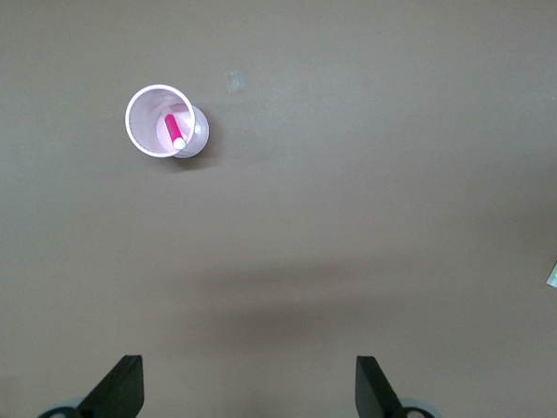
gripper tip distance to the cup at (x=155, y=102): 44.3 centimeters
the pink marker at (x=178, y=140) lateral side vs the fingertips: left
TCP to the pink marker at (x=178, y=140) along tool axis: 29.6 centimeters
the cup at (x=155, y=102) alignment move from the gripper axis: left by 15.6 centimeters and up by 20.8 centimeters
